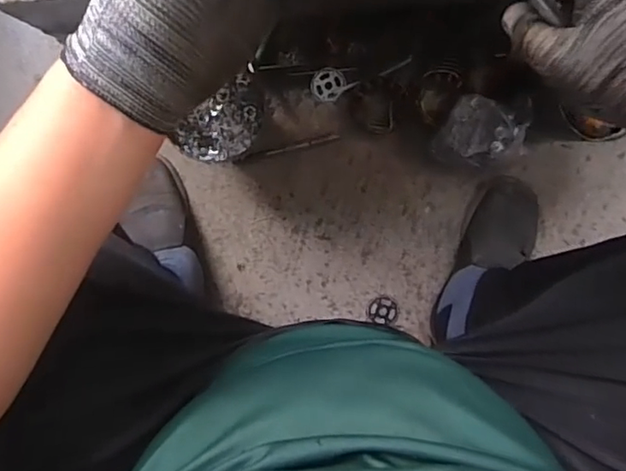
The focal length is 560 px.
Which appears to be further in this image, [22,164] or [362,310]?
[362,310]

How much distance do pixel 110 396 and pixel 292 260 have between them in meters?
0.431

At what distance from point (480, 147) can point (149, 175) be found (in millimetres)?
464

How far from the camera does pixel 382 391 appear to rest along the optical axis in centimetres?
40.0

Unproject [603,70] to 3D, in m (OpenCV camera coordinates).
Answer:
(0.158, -0.091, 0.298)

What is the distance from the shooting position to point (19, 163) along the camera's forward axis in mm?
278

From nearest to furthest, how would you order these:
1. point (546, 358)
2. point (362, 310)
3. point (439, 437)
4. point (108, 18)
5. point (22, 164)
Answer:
point (108, 18), point (22, 164), point (439, 437), point (546, 358), point (362, 310)

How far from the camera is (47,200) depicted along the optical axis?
0.288 m

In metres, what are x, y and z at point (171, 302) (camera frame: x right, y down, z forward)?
(-0.121, 0.055, 0.485)

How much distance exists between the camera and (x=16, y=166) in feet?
0.910

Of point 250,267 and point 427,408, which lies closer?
point 427,408

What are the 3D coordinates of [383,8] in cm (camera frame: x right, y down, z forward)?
(9.8, -31.9, 75.2)

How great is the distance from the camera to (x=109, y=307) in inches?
18.08

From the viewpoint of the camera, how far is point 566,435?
464mm

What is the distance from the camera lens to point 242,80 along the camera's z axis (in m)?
0.666

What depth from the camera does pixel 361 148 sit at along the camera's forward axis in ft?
2.720

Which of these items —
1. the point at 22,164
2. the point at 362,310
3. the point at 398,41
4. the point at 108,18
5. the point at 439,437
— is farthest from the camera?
the point at 362,310

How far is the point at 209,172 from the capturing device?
32.51 inches

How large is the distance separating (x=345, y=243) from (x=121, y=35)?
0.630 m

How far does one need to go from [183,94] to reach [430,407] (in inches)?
10.35

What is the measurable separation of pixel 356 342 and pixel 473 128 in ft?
1.380

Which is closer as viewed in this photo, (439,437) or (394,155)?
(439,437)

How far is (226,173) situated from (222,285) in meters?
0.169
